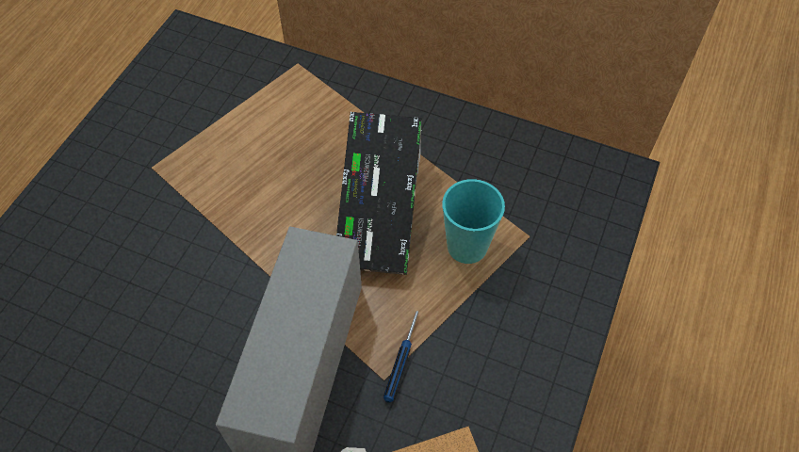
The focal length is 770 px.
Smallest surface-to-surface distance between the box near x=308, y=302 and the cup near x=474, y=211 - 10.5 centimetres
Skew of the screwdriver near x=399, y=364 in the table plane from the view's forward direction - 17°
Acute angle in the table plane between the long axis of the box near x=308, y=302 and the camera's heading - 13°
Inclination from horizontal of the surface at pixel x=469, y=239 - 83°
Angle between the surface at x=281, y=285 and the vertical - 90°
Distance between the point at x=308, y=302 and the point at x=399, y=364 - 13.7 centimetres
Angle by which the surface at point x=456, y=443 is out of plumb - 90°
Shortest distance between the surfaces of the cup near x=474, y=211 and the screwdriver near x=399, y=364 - 8.5 centimetres
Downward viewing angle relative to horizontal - 58°
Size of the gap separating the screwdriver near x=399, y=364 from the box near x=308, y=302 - 5.8 centimetres
